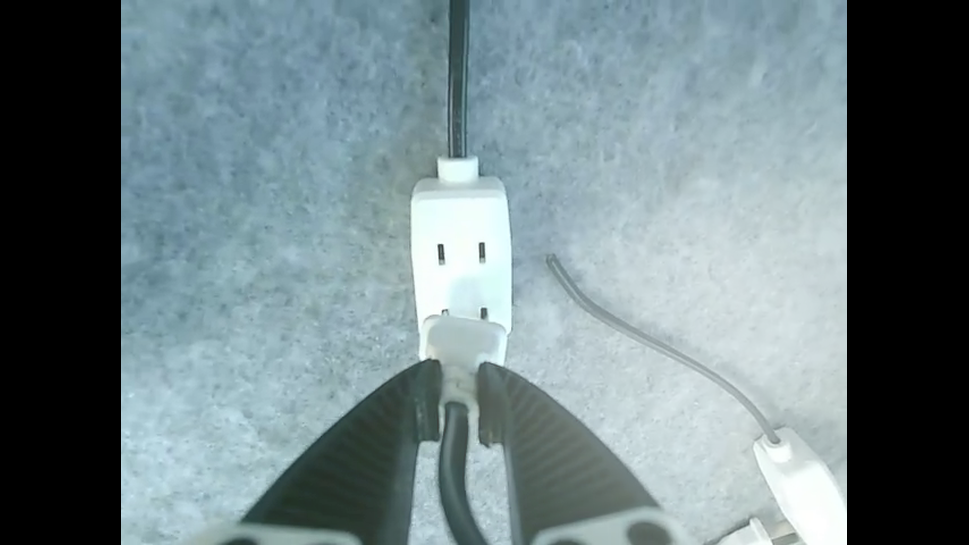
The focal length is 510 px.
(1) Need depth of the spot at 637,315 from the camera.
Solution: 0.226 meters
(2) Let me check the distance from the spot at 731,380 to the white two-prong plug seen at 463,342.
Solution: 0.188 meters
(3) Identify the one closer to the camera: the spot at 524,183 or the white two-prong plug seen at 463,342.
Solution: the white two-prong plug seen at 463,342
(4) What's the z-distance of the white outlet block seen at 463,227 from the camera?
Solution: 0.159 meters
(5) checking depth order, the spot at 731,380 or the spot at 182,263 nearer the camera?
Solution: the spot at 182,263
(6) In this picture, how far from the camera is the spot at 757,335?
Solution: 0.253 meters
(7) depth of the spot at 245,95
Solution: 0.150 meters
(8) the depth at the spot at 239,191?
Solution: 0.160 meters
